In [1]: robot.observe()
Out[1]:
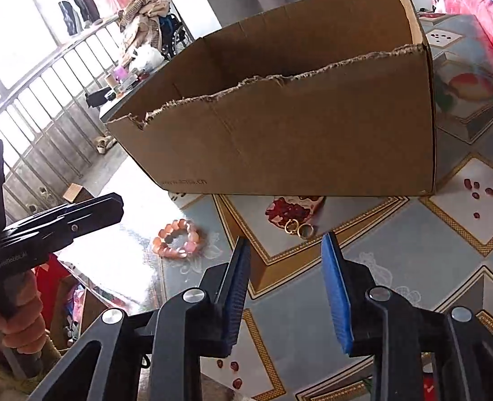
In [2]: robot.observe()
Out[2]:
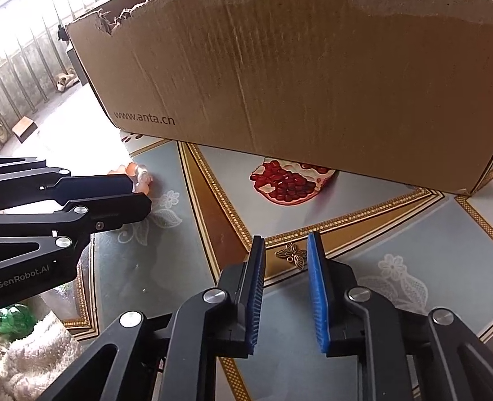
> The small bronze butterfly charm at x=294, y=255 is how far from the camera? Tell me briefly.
Roughly 0.136 metres from the viewpoint.
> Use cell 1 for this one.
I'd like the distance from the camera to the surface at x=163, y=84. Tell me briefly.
Approximately 0.329 metres.
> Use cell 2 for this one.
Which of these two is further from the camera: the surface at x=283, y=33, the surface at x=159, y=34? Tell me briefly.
The surface at x=159, y=34 is the more distant one.
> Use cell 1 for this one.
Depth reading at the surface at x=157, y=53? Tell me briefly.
Looks like 1.613 metres.
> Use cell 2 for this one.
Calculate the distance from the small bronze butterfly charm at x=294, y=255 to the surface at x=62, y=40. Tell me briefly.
2.241 metres
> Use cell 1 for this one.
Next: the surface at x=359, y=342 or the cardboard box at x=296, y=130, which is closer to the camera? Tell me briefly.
The closer one is the surface at x=359, y=342.
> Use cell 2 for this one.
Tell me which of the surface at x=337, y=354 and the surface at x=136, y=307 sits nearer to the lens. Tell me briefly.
That would be the surface at x=337, y=354.
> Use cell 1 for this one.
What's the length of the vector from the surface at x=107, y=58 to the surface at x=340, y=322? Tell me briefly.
Just about 3.116 metres.
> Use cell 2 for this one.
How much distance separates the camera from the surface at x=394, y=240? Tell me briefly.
I'd estimate 0.126 metres.
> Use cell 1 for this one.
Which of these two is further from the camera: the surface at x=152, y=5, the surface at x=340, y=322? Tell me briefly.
The surface at x=152, y=5 is farther.
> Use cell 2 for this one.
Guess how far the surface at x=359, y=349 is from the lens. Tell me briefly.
Roughly 0.066 metres.
